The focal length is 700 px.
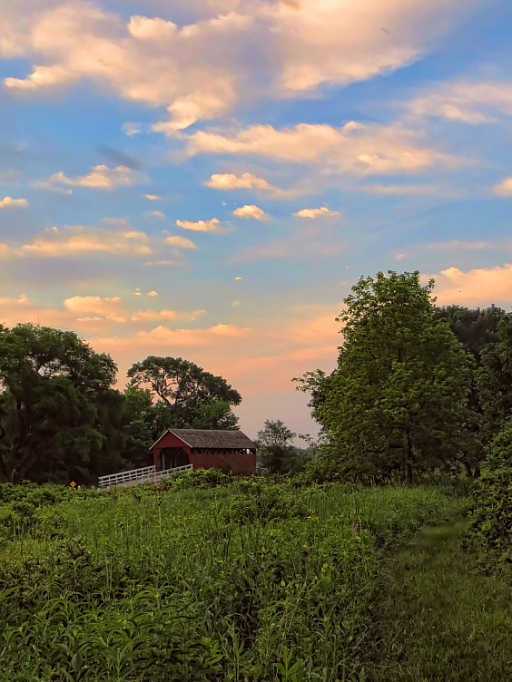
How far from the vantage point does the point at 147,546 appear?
8633 mm

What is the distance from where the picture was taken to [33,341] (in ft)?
163

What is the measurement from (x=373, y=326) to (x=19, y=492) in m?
16.2

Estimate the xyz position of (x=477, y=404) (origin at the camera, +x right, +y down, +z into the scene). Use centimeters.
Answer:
(1374, 391, 4362)

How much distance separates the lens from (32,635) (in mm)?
5376

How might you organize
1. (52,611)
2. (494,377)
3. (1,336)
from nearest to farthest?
1. (52,611)
2. (494,377)
3. (1,336)

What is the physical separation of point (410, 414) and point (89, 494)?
43.7 feet

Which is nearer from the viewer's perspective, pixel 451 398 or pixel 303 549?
pixel 303 549

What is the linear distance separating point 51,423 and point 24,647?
45.4 meters

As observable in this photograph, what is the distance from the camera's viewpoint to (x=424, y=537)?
14.4 metres

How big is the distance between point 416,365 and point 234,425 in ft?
165

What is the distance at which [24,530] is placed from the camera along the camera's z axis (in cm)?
1390

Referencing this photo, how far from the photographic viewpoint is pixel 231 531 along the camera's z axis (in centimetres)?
1043

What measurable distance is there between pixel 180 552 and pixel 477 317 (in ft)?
148

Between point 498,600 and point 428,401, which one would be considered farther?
point 428,401

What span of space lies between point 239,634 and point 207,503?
10.4 meters

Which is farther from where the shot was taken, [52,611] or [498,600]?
[498,600]

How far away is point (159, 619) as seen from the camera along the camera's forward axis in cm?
456

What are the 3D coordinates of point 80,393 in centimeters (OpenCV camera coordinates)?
(-1270, 378, 5063)

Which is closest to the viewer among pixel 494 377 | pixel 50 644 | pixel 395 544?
pixel 50 644

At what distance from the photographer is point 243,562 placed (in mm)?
8044

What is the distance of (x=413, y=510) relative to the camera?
16.4 m

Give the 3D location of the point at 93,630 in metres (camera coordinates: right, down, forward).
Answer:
(-1.14, 2.04, 4.96)
